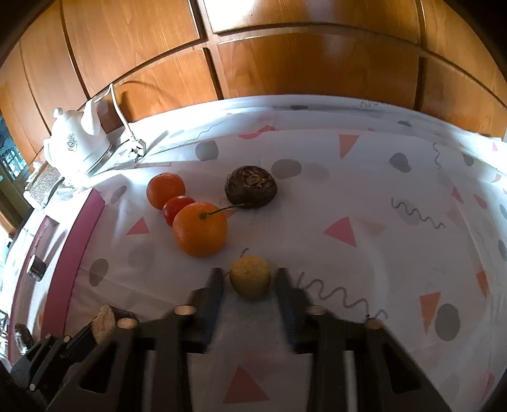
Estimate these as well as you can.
1. If a scanner read this picture from top to bottom, which of the smaller orange at (165, 189) or the small round yellow fruit at (250, 276) would get scanned first?
the smaller orange
2. To find the smaller orange at (165, 189) in a copy of this photo flipped top-to-bottom, should you look on the right or left?
left
3. If you ran np.flipud on the photo, which side would the smaller orange at (165, 189) appear on, left or right?
left
4. A robot must accept the correct claim about distance to the camera. Which does it accept: the small round yellow fruit at (250, 276) is nearer or the smaller orange at (165, 189) is nearer?
the small round yellow fruit is nearer
